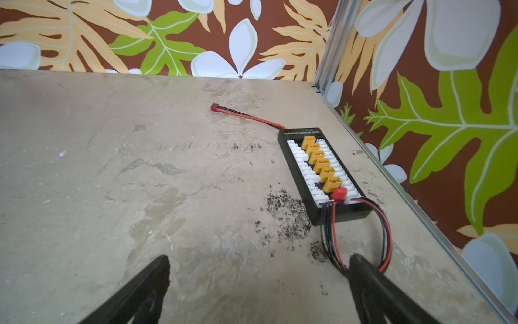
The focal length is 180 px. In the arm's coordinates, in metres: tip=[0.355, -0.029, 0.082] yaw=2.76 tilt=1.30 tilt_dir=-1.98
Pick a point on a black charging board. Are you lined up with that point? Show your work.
Black charging board: at (323, 174)
Where the gripper would land if lowered vertically: (248, 301)
Error right in the image ~ 0.080 m
Error up in the image ~ 0.114 m
Image right, in the arm's axes = (cos(yaw), sin(yaw)) = (cos(2.76), sin(2.76)) = (-0.928, 0.372)
Image up, in the arm's axes = (-sin(yaw), cos(yaw)) = (-0.372, -0.928)
Move = error right * image right + error up * image up = 0.080 * (-0.928, 0.372) + 0.114 * (-0.372, -0.928) = (-0.117, -0.076) m
Goal = tip + move = (0.355, -0.029) + (-0.117, -0.076) = (0.238, -0.105) m
Distance to move = sqrt((-0.117)**2 + (-0.076)**2) = 0.140 m
Lined up (within 0.02 m)? 0.140 >= 0.02, so no
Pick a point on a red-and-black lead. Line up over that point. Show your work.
Red-and-black lead: at (246, 115)
Where the gripper would land if lowered vertically: (248, 301)
Error right in the image ~ -0.017 m
Error up in the image ~ 0.245 m
Image right, in the arm's axes = (cos(yaw), sin(yaw)) = (cos(2.76), sin(2.76)) = (-0.928, 0.372)
Image up, in the arm's axes = (-sin(yaw), cos(yaw)) = (-0.372, -0.928)
Move = error right * image right + error up * image up = -0.017 * (-0.928, 0.372) + 0.245 * (-0.372, -0.928) = (-0.075, -0.234) m
Goal = tip + move = (0.355, -0.029) + (-0.075, -0.234) = (0.280, -0.263) m
Distance to move = sqrt((-0.075)**2 + (-0.234)**2) = 0.246 m
Lined up before moving (within 0.02 m)? 0.246 >= 0.02, so no
